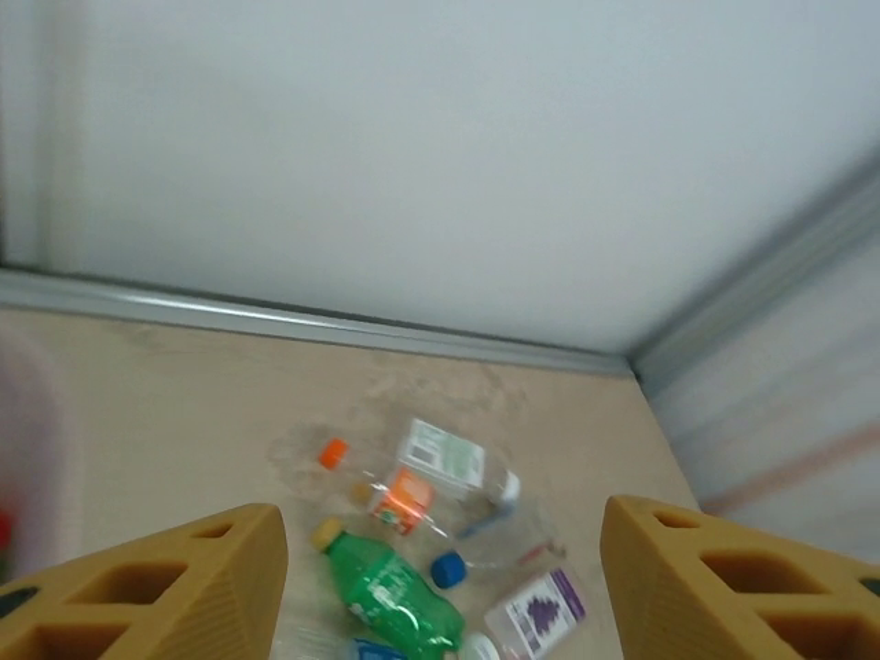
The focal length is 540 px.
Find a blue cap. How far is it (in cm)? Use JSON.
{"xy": [447, 569], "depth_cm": 51.4}
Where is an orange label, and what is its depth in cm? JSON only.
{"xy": [402, 508], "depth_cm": 51.4}
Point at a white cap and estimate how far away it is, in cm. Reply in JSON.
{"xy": [512, 487], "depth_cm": 61.3}
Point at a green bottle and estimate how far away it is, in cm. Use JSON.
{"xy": [380, 587], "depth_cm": 45.2}
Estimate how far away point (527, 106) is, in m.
0.564
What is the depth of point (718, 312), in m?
0.897
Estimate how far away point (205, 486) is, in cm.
48.9
